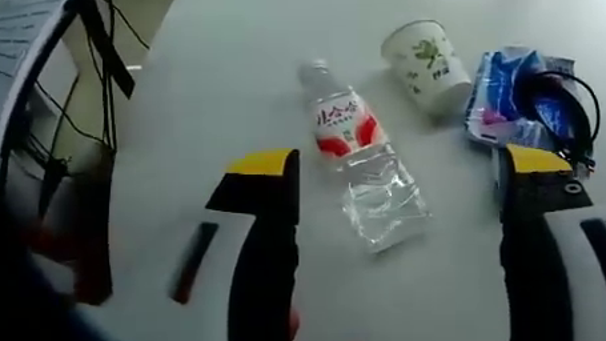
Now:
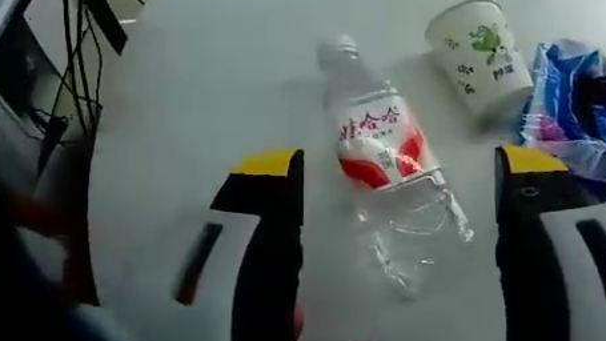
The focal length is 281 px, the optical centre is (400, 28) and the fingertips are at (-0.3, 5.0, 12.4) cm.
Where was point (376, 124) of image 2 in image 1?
[340, 113]
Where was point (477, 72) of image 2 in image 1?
[420, 76]
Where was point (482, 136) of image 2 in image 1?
[435, 129]
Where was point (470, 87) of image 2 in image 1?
[417, 88]
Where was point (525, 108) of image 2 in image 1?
[470, 104]
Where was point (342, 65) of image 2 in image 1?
[316, 79]
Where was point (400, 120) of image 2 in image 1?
[357, 110]
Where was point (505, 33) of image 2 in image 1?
[443, 44]
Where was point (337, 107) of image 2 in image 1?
[314, 108]
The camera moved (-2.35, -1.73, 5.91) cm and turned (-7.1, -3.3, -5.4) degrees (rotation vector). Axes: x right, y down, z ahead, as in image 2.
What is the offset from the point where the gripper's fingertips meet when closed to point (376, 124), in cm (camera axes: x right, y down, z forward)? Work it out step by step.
In image 1: (340, 113)
Lens distortion: small
With the camera's turn undone = (340, 113) rotated by (7.1, 3.3, 5.4) degrees = (352, 71)
Disparity in y = 71 - 124 = -53 px
Pixels from centre = 71 - 28 = 43 px
Depth = (focal length * move down - pixels from centre * move ahead) / disparity = (281 * (-1.73) - 43 * 5.91) / (-53) = (-486.13 - 254.13) / (-53) = -740.26 / (-53) = 14.0 cm
Right of the camera: about -1.2 cm
Down from the camera: about 5.0 cm
From the fingertips = (right, down, depth) - fingertips = (-1.2, 5.0, 14.0) - (-0.3, 5.0, 12.4) = (-0.9, 0.0, 1.6) cm
Between the fingers? no
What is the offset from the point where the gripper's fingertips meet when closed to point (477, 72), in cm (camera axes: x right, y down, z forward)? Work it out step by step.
In image 1: (420, 76)
Lens distortion: small
With the camera's turn undone = (420, 76) rotated by (7.1, 3.3, 5.4) degrees = (433, 43)
Disparity in x = 433 - 477 = -44 px
Pixels from centre = 433 - 400 = 33 px
Depth = (focal length * move right - pixels from centre * move ahead) / disparity = (281 * (-2.35) - 33 * 5.91) / (-44) = (-660.35 - 195.03) / (-44) = -855.38 / (-44) = 19.4 cm
Right of the camera: about 5.5 cm
Down from the camera: about 3.2 cm
From the fingertips = (right, down, depth) - fingertips = (5.5, 3.2, 19.4) - (-0.3, 5.0, 12.4) = (5.8, -1.8, 7.0) cm
Between the fingers? no
